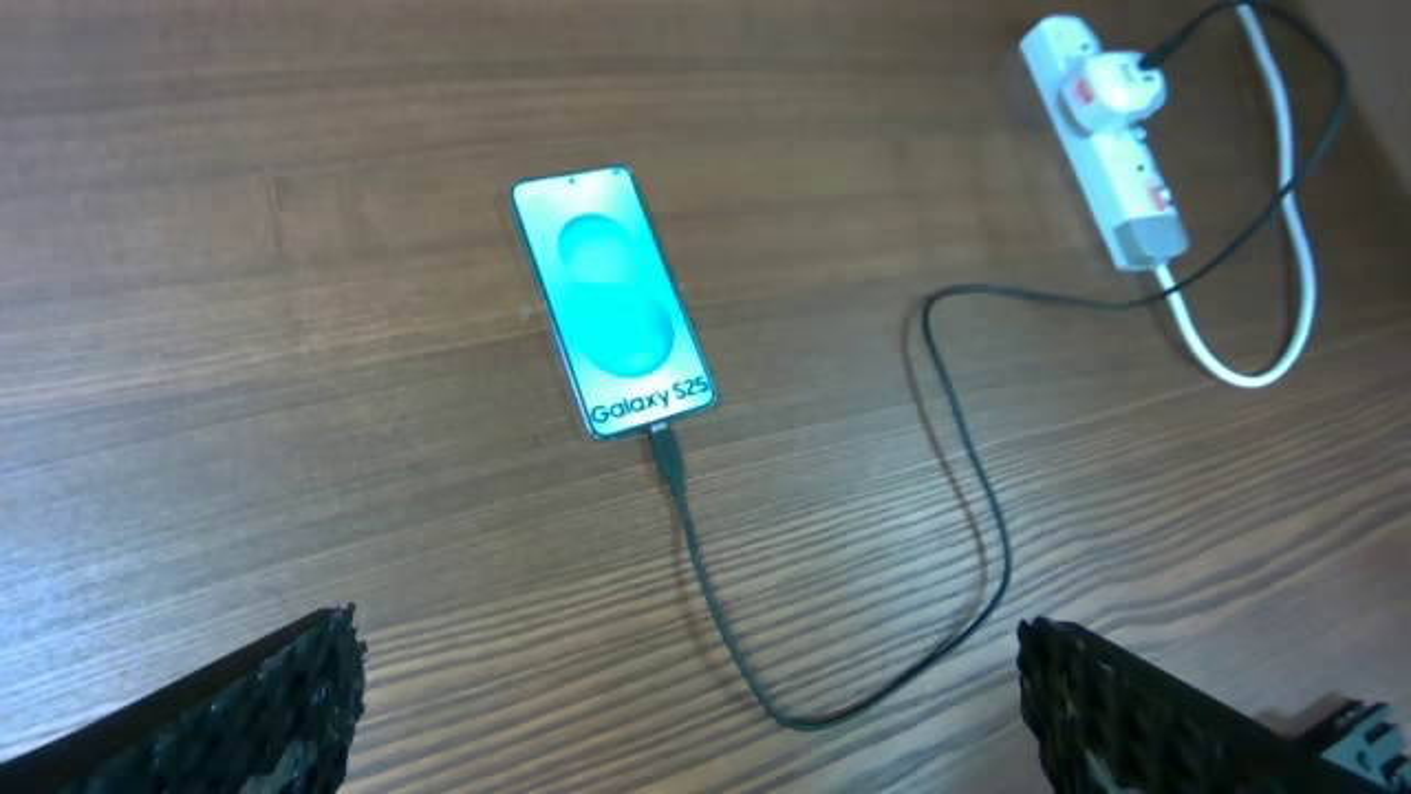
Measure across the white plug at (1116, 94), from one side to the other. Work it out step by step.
Physical size ≈ 5.4 cm
Edge pixels: (1096, 55), (1131, 124)
Size in the image = sqrt((1131 - 1096)^2 + (124 - 55)^2) = 77 px
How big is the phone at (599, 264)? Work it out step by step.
Physical size ≈ 14.3 cm
Edge pixels: (568, 176), (656, 423)
Size in the image = sqrt((656 - 568)^2 + (423 - 176)^2) = 262 px
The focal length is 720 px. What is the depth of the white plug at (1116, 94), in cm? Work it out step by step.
Depth = focal length * physical size / size in the image = 720 * 5.4 / 77 = 50.5 cm
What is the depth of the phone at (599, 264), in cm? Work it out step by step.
Depth = focal length * physical size / size in the image = 720 * 14.3 / 262 = 39.3 cm
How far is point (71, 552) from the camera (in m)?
0.276
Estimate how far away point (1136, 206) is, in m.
0.508
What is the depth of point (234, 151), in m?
0.341
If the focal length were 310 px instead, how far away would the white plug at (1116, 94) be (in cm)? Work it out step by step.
Depth = focal length * physical size / size in the image = 310 * 5.4 / 77 = 21.7 cm
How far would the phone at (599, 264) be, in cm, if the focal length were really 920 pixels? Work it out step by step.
Depth = focal length * physical size / size in the image = 920 * 14.3 / 262 = 50.2 cm
